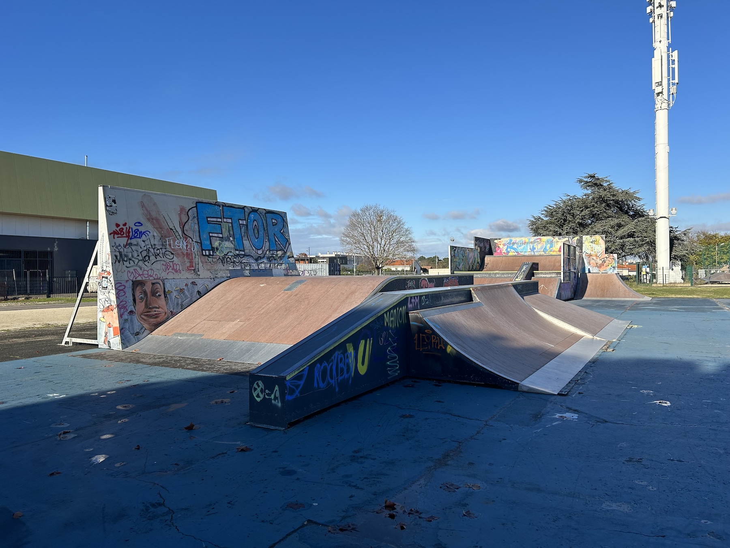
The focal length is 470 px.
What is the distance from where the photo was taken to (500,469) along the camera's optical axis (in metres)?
3.41

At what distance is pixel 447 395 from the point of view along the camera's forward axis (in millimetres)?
5535

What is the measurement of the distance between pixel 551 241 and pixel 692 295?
7.66 m

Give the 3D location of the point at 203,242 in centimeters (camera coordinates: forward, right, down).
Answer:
(1162, -399, -77)

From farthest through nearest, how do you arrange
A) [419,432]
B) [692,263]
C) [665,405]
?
[692,263], [665,405], [419,432]

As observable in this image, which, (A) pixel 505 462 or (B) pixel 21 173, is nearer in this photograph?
(A) pixel 505 462

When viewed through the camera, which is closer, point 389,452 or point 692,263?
point 389,452

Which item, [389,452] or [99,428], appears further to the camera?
[99,428]

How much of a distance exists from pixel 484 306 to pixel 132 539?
682 centimetres

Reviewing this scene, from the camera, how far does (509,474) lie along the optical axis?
3.32 meters

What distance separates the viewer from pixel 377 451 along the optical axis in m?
3.77

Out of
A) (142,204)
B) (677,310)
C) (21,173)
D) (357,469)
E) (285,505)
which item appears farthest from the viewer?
(21,173)

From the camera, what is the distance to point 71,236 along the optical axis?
32.7 m

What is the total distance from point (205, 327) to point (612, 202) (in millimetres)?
45435

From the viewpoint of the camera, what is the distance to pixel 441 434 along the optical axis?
13.7 ft

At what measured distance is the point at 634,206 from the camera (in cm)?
4506

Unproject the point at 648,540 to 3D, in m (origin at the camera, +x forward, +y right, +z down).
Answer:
(2.47, 1.49, 1.40)

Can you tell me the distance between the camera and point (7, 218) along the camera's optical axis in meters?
28.8

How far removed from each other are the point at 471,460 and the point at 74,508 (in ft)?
8.83

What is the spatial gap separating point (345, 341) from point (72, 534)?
2.95 meters

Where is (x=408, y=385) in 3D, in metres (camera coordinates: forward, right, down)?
(6.07, 0.56, 1.43)

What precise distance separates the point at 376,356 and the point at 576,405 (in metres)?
2.28

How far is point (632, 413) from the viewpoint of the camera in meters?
4.78
